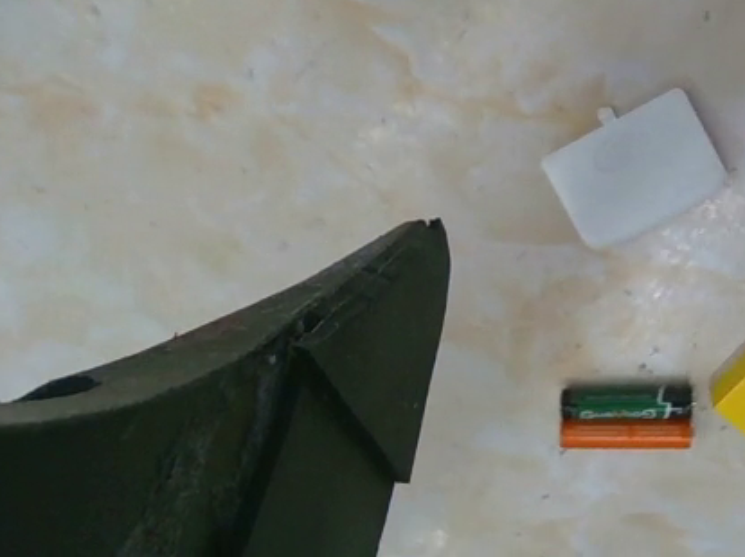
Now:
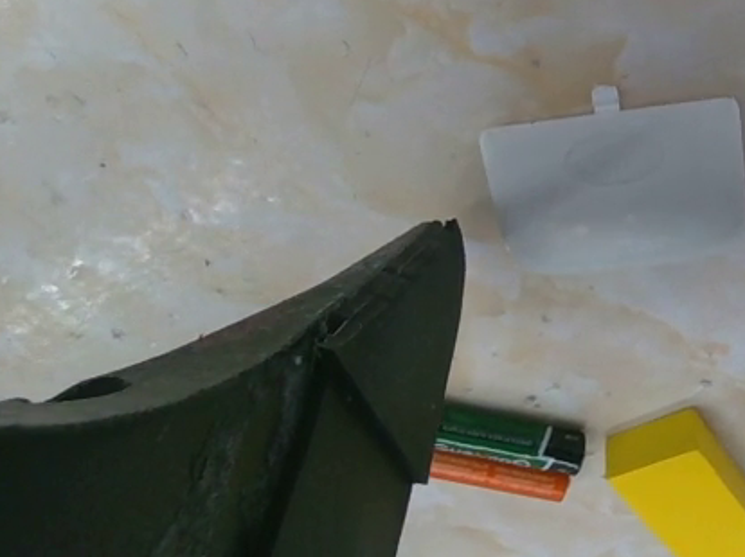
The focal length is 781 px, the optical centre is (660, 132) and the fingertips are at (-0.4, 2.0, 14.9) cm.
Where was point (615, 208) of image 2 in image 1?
[634, 185]
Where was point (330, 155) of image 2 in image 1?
[460, 209]
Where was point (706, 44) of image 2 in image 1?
[649, 61]
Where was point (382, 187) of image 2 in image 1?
[494, 222]
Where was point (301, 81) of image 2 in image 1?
[435, 166]
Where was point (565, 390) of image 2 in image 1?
[664, 352]
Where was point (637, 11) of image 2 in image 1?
[603, 56]
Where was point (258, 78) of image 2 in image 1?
[411, 172]
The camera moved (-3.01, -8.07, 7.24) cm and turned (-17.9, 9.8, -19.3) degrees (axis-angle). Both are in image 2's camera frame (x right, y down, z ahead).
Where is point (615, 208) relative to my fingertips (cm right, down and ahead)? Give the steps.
Match in image 1: (634, 185)
Lens distortion: small
Without the rotation = (634, 185) rotated by (17.9, -9.8, 19.3) degrees = (522, -96)
Disparity in y = -96 - 208 = -304 px
Pixels from centre = -96 - 132 = -228 px
Depth = (focal length · move down - pixels from centre · move ahead) / disparity = (781 · (-8.07) - (-228) · 7.24) / (-304) = (-6302.67 - (-1650.72)) / (-304) = -4651.95 / (-304) = 15.3 cm
Right of the camera = (x - centre x) · depth / focal length = (615 - 660) · 15.3 / 781 = -0.9 cm
Down from the camera = (y - centre y) · depth / focal length = (208 - 132) · 15.3 / 781 = 1.5 cm
From the fingertips = (right, down, depth) - fingertips = (-0.9, 1.5, 15.3) - (-0.4, 2.0, 14.9) = (-0.5, -0.5, 0.4) cm
Between the fingers? maybe
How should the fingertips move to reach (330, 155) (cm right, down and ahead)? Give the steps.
Match in image 1: (460, 209)
Lens distortion: small
Without the rotation = (460, 209) rotated by (17.9, -9.8, 19.3) degrees = (329, -139)
Disparity in y = -139 - 155 = -294 px
Pixels from centre = -139 - 132 = -271 px
Depth = (focal length · move down - pixels from centre · move ahead) / disparity = (781 · (-8.07) - (-271) · 7.24) / (-294) = (-6302.67 - (-1962.04)) / (-294) = -4340.63 / (-294) = 14.8 cm
Right of the camera = (x - centre x) · depth / focal length = (330 - 660) · 14.8 / 781 = -6.3 cm
Down from the camera = (y - centre y) · depth / focal length = (155 - 132) · 14.8 / 781 = 0.4 cm
From the fingertips = (right, down, depth) - fingertips = (-6.3, 0.4, 14.8) - (-0.4, 2.0, 14.9) = (-5.9, -1.6, -0.1) cm
Between the fingers? no
